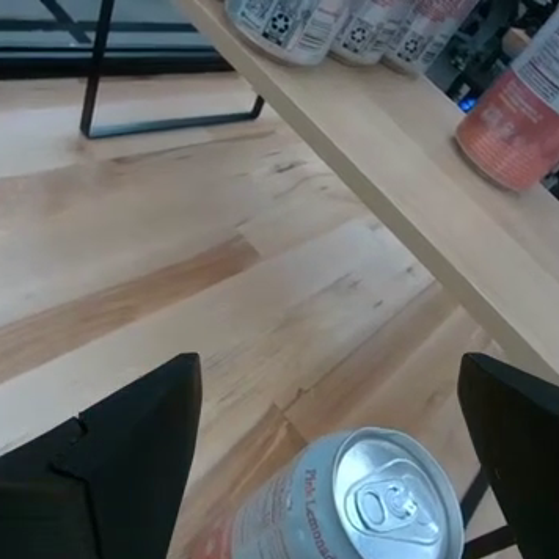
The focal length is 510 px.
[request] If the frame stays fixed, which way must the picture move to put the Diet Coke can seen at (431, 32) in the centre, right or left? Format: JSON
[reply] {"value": "left"}
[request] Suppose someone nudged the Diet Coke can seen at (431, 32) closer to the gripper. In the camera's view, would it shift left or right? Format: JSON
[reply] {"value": "left"}
